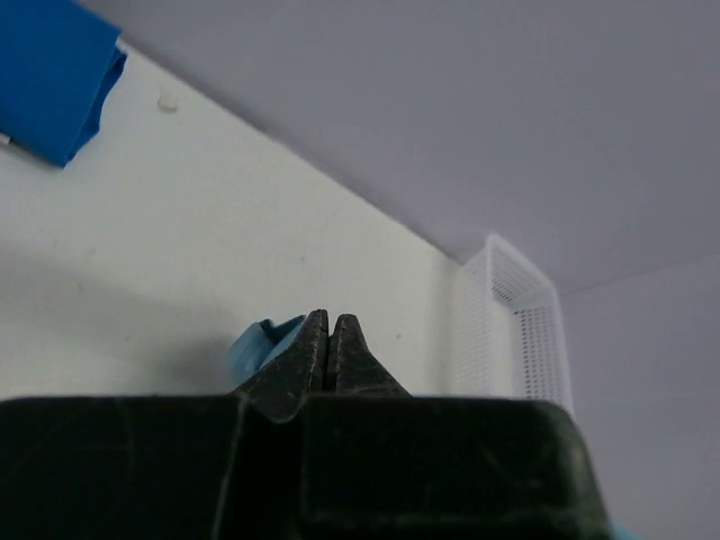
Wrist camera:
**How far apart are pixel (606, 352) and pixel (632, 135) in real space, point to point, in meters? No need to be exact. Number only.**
0.46

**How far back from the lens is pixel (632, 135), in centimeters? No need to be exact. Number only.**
60

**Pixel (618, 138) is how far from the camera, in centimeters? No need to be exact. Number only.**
61

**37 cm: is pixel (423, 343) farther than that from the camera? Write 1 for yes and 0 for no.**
1

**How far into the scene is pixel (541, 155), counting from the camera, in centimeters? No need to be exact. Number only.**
66

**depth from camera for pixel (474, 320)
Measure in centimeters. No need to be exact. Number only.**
77

